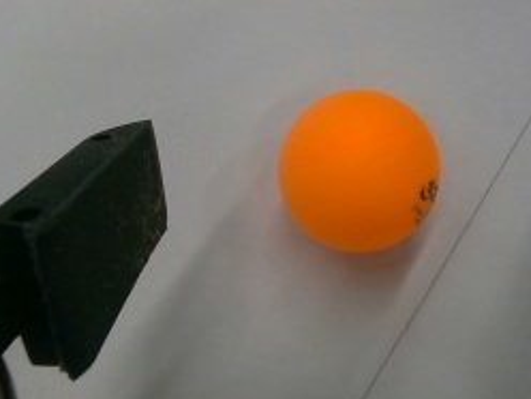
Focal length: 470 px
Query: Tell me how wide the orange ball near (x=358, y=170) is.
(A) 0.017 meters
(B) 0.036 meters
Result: B
